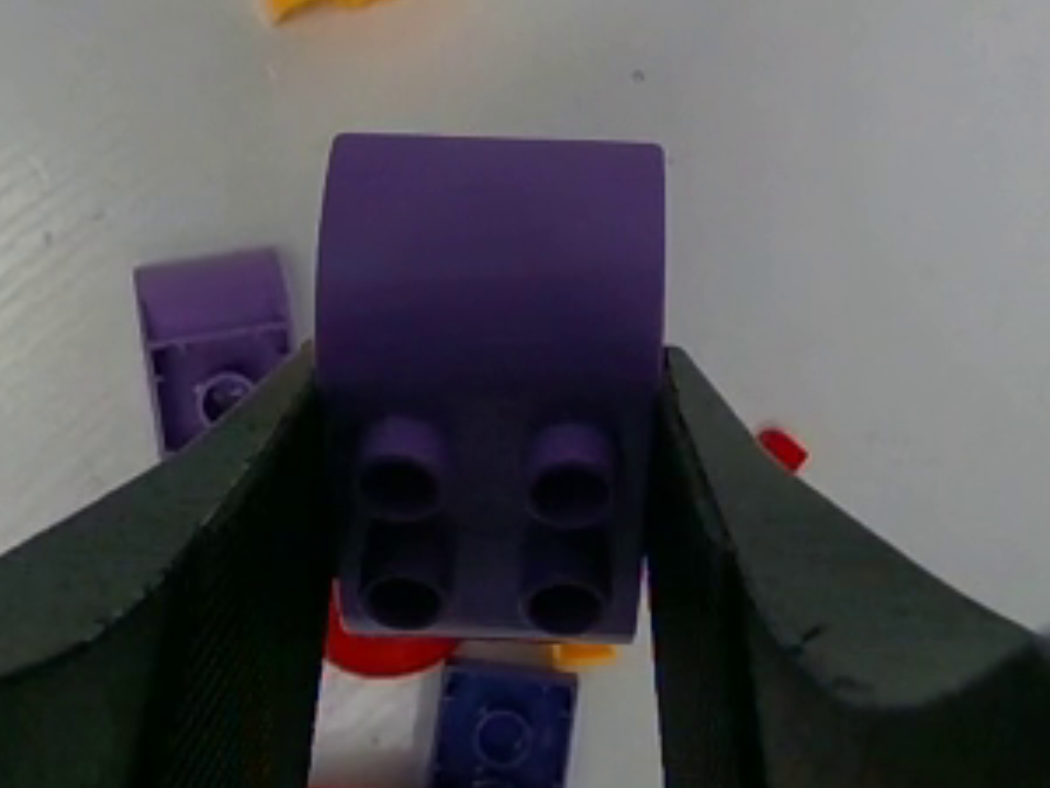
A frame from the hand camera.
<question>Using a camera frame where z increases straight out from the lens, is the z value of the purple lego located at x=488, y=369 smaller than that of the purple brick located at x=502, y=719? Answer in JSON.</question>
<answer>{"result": "yes"}</answer>
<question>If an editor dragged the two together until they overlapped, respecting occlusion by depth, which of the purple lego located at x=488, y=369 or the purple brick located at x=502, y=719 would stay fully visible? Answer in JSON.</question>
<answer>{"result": "the purple lego"}</answer>
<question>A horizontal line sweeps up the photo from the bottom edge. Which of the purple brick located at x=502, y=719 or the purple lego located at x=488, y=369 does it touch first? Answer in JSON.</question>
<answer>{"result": "the purple brick"}</answer>
